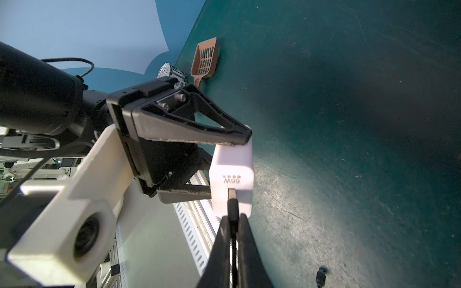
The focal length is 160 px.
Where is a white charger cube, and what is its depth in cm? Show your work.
Location: (231, 169)
Endpoints: (209, 179), (254, 176)
Apparent size = sqrt((254 - 209)**2 + (179 - 176)**2) = 45 px
True size ~ 2.8 cm
Depth = focal length * true size / apparent size = 160 * 2.8 / 45 = 10.0 cm
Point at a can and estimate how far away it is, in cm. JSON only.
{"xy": [168, 70], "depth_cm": 48.4}
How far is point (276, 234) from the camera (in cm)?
26.7
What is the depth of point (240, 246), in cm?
7.4
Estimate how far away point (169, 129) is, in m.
0.117
